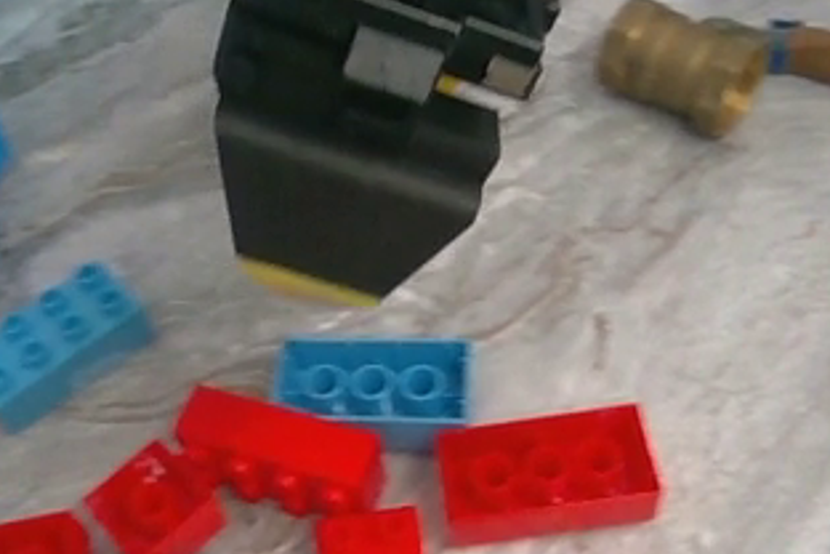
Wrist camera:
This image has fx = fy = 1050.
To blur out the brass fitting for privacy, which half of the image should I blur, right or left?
right
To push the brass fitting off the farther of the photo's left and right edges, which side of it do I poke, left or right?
right
